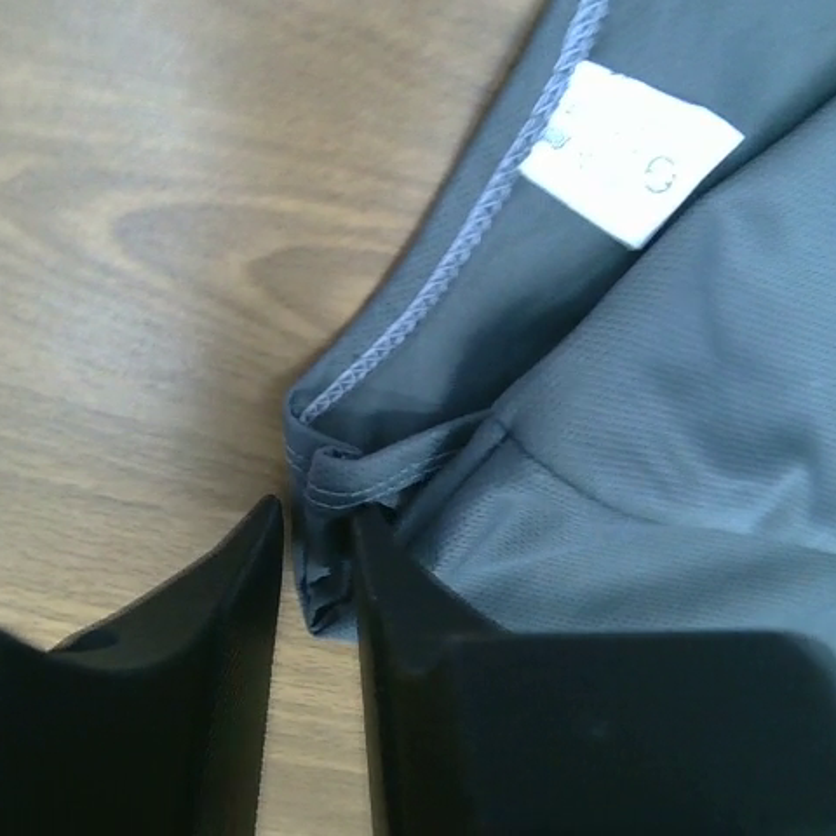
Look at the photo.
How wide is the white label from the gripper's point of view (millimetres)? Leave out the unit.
29
